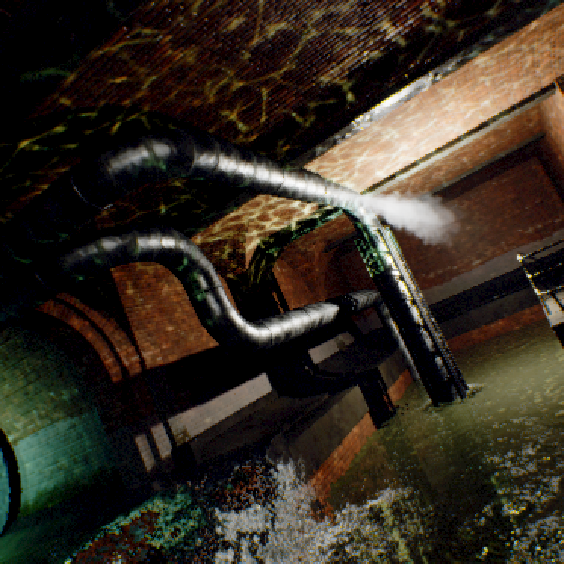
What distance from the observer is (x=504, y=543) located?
11.3 m

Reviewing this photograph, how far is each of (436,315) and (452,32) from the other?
15.8 m

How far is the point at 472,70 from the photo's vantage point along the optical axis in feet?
28.9

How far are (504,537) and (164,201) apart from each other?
1062 cm

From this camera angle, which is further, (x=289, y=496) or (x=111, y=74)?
(x=289, y=496)

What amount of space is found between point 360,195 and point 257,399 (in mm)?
5789

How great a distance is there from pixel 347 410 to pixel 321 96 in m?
7.21

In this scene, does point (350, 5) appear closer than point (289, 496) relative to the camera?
Yes

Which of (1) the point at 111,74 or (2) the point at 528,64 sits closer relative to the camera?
(1) the point at 111,74

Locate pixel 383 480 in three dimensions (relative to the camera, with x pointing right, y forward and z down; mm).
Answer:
(2358, 11409, 4591)

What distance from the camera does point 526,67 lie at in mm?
9684

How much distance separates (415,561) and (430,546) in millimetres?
1236

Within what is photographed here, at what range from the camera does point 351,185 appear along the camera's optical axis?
1202cm

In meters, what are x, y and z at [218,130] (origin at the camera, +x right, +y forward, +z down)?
(-0.90, 6.78, -2.15)

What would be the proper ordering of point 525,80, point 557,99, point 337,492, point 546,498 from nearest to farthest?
point 337,492 < point 525,80 < point 557,99 < point 546,498

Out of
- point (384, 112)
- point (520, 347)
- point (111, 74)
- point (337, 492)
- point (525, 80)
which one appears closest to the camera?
point (111, 74)

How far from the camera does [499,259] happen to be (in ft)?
66.5

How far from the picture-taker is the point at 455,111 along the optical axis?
10.4m

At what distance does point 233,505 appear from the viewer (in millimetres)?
7148

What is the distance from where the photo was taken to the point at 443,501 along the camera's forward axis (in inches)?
556

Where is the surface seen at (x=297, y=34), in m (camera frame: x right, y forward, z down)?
(0.18, 5.50, -2.86)

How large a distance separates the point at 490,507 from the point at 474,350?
8.27 m

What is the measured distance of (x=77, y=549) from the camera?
8.65 meters
